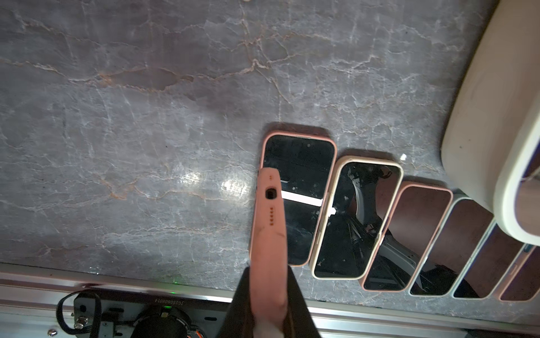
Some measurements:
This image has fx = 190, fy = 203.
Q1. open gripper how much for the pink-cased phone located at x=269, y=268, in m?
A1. Just about 0.013 metres.

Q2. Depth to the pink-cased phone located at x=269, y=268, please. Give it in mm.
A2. About 62 millimetres.

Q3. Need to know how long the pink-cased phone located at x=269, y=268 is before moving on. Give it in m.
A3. Roughly 0.066 metres at its longest.

